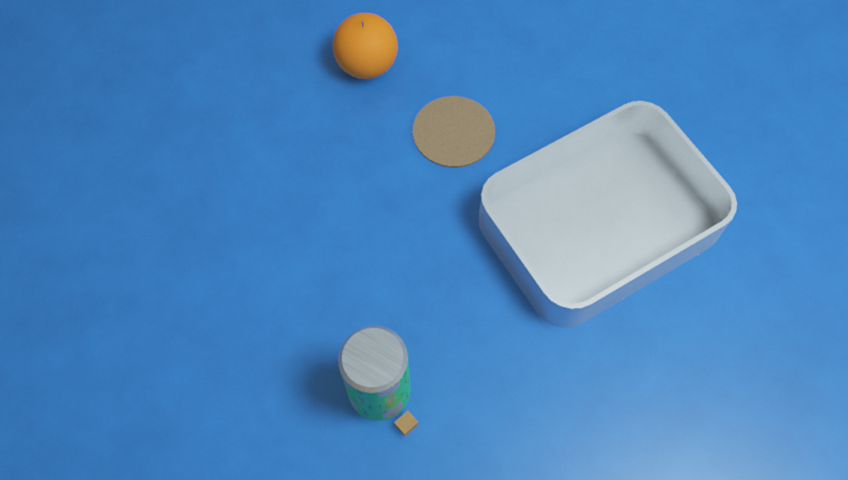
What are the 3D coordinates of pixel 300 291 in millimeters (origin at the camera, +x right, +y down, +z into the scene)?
(-140, 58, 956)

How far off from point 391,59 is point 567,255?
32.5cm

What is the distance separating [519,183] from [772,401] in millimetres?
365

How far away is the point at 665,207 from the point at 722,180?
3.01 inches

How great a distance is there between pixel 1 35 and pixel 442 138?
1.977ft

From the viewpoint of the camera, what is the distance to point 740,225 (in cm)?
98.8

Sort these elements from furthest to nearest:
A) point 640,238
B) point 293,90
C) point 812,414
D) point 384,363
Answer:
point 293,90 > point 640,238 > point 812,414 > point 384,363

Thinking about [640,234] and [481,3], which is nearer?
[640,234]

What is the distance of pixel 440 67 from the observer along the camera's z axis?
1.087 metres

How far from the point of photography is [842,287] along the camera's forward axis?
95.4cm

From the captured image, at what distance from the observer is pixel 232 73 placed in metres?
1.085

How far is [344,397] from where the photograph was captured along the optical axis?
0.904 m

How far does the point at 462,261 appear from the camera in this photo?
3.184ft

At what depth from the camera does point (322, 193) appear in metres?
1.010

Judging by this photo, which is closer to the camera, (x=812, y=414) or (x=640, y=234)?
(x=812, y=414)

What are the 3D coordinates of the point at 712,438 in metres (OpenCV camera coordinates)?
(0.301, 0.207, 0.883)

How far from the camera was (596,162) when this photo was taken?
3.352 ft
